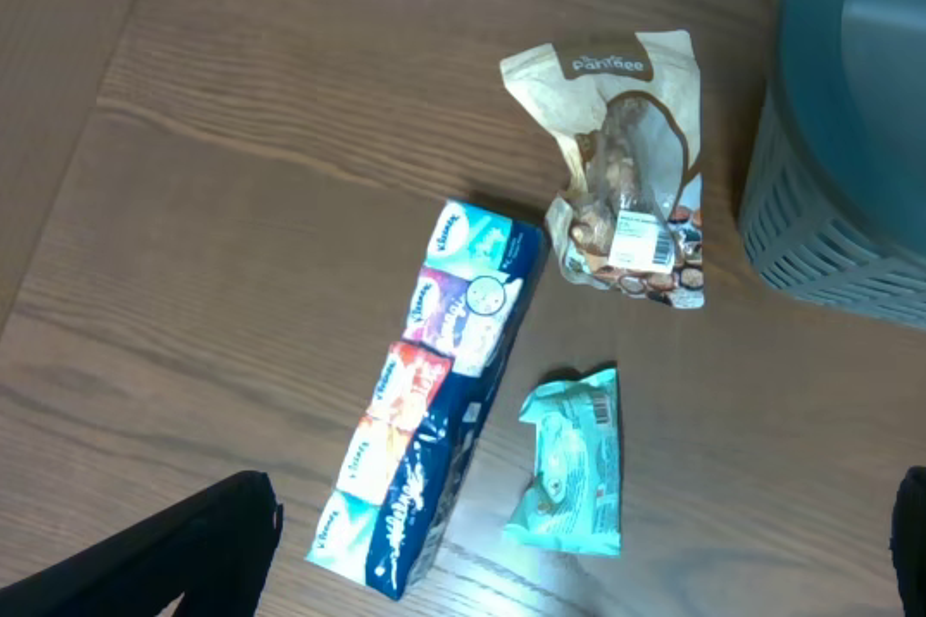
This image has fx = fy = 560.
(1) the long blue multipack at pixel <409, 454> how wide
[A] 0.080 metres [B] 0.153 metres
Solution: A
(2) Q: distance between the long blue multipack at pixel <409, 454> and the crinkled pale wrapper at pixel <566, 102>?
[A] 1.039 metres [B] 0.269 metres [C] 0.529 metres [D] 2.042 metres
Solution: B
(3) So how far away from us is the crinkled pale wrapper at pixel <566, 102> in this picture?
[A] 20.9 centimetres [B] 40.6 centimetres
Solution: B
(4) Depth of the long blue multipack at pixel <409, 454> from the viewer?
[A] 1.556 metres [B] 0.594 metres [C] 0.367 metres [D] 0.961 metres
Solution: C
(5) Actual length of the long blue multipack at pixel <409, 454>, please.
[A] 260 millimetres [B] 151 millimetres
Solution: A
